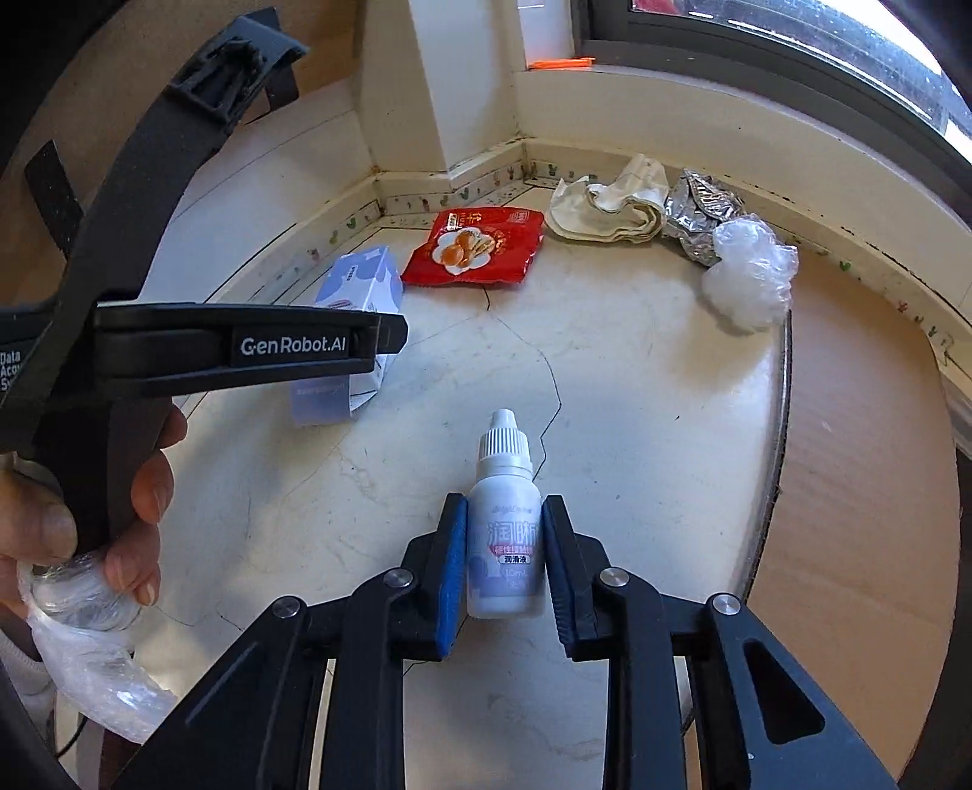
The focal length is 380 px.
* **depth order the foil wad vs the small white dropper bottle - farther:** The foil wad
* **the small white dropper bottle width across:** 2.2 centimeters
* **viewer distance to the red snack packet:** 20.9 centimeters
